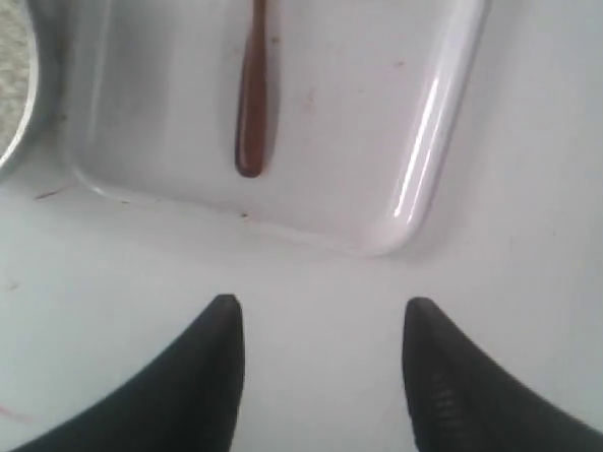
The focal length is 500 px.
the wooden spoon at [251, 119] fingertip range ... 7in
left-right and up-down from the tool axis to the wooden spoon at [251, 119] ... left by 1in, then up by 1in
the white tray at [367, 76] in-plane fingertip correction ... right by 1in, then up by 2in
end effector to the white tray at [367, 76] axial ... 8in
